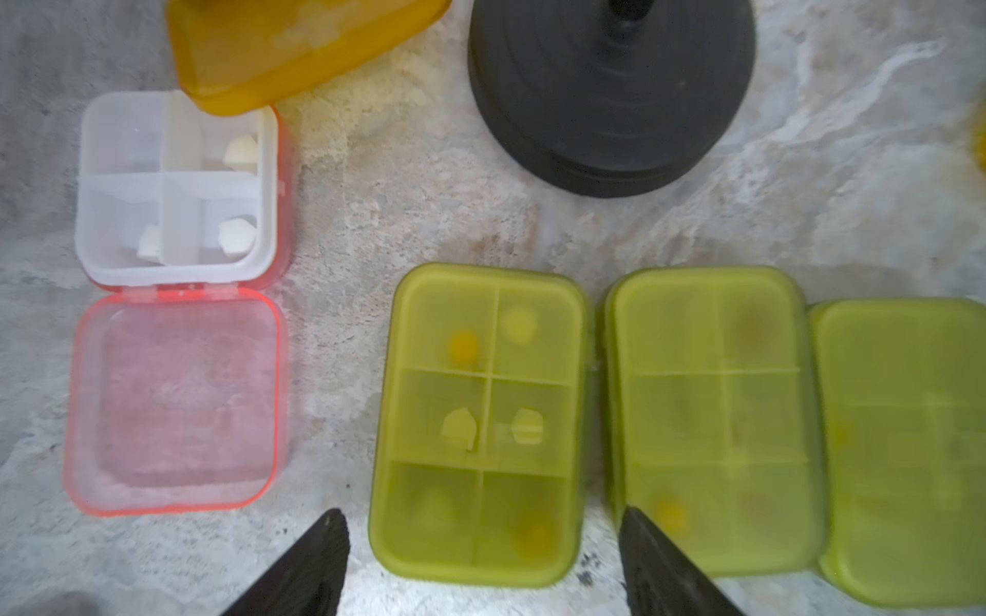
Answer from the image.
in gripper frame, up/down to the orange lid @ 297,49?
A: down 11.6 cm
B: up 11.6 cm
B
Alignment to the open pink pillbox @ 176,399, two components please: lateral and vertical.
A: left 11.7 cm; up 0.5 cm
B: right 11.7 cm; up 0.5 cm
A
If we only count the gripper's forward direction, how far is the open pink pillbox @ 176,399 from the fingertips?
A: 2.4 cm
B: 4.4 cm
B
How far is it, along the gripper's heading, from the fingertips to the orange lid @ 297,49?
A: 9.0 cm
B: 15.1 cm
A
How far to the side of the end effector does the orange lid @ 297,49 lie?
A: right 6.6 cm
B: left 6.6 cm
B
